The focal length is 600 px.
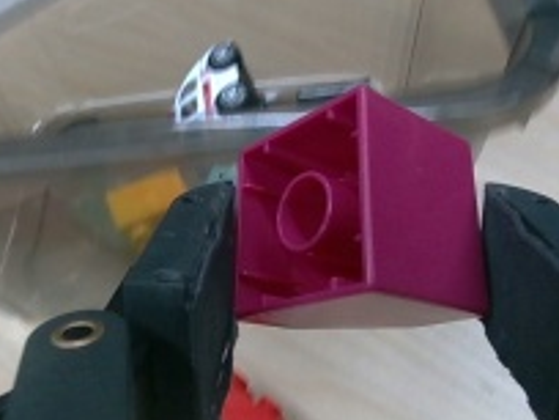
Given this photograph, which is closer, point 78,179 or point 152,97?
point 78,179

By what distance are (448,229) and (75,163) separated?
0.092m

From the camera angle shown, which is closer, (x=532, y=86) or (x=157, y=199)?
(x=532, y=86)

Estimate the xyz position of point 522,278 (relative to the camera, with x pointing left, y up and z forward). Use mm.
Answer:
(-33, -9, 79)

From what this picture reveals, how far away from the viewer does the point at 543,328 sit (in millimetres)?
74

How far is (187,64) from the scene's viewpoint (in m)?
0.319

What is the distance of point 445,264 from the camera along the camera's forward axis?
8.6 centimetres

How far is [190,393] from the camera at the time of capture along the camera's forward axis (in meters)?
0.072

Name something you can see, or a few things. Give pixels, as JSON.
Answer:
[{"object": "magenta block", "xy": [360, 207]}]

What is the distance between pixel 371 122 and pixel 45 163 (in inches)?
3.54

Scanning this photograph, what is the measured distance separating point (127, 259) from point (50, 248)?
0.025 metres

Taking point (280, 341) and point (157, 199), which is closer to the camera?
point (157, 199)

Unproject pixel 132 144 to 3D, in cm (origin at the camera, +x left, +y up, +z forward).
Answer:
(3.4, 1.6, 14.1)

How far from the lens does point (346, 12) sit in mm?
292

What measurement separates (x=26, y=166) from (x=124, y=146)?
2.4cm

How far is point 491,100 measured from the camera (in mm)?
140

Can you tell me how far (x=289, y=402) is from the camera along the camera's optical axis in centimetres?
23.4

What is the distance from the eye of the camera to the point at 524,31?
15.9cm
